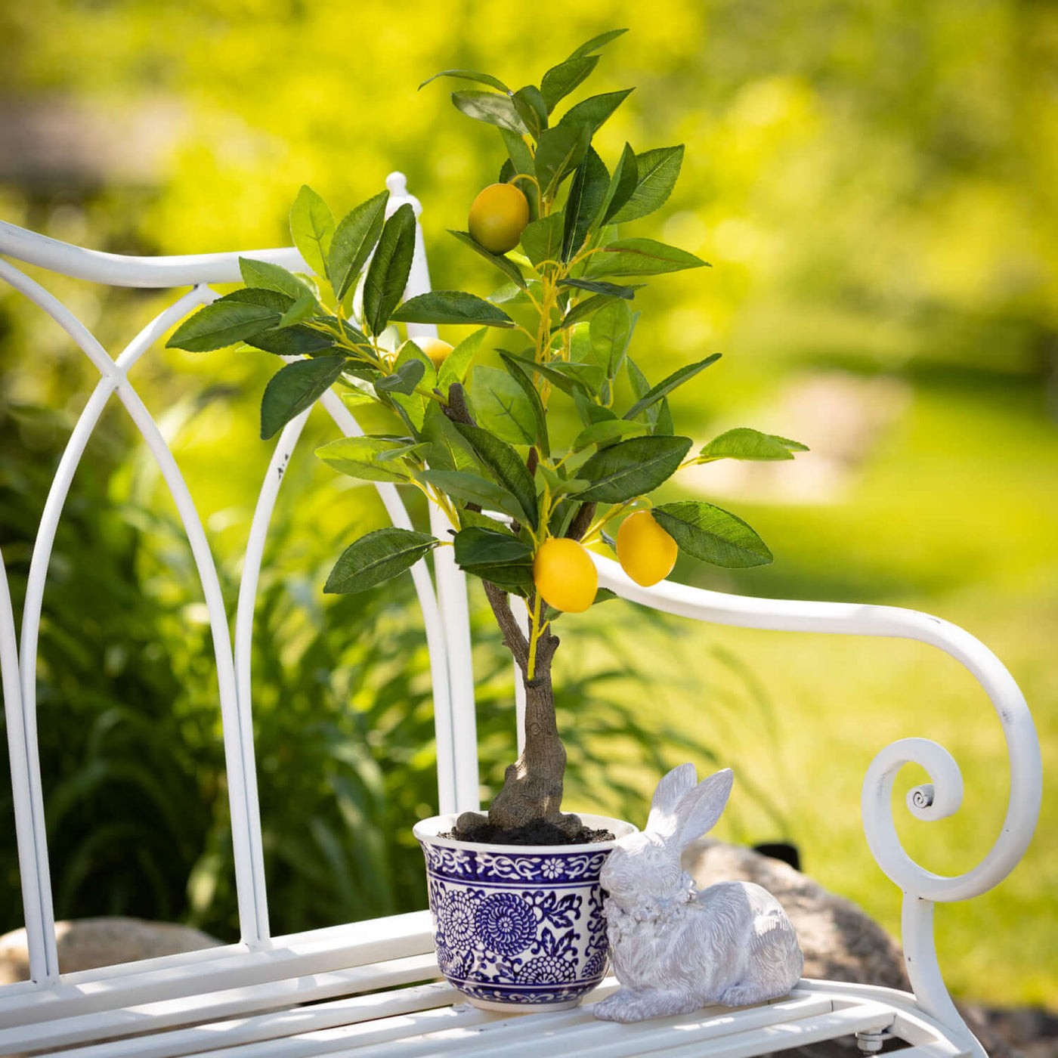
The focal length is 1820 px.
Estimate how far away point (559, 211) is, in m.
1.156
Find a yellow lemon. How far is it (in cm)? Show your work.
Pixel: (645, 549)
Edge pixels: (632, 515), (656, 583)
Size in the image = √((656 − 632)² + (583 − 515)²) = 72 px
Physical size ≈ 4.7 cm
Distance from the camera = focal length × physical size ÷ size in the image = 1820 × 4.7 ÷ 72 = 118.8 cm
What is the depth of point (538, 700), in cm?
121.9
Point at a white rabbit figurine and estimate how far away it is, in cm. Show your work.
Pixel: (689, 920)
Edge pixels: (659, 783), (708, 1005)
Size in the image = √((708 − 659)² + (1005 − 783)²) = 227 px
Physical size ≈ 14.7 cm
Distance from the camera = focal length × physical size ÷ size in the image = 1820 × 14.7 ÷ 227 = 117.9 cm
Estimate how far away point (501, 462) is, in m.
1.140
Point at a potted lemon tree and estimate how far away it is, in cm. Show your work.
Pixel: (509, 467)
Edge pixels: (479, 74), (539, 1007)
Size in the image = √((539 − 479)² + (1007 − 74)²) = 935 px
Physical size ≈ 60.3 cm
Distance from the camera = focal length × physical size ÷ size in the image = 1820 × 60.3 ÷ 935 = 117.4 cm
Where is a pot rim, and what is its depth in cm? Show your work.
Pixel: (589, 820)
Edge pixels: (416, 837), (636, 833)
Size in the image = √((636 − 416)² + (837 − 833)²) = 220 px
Physical size ≈ 15.0 cm
Distance from the camera = focal length × physical size ÷ size in the image = 1820 × 15.0 ÷ 220 = 124.1 cm
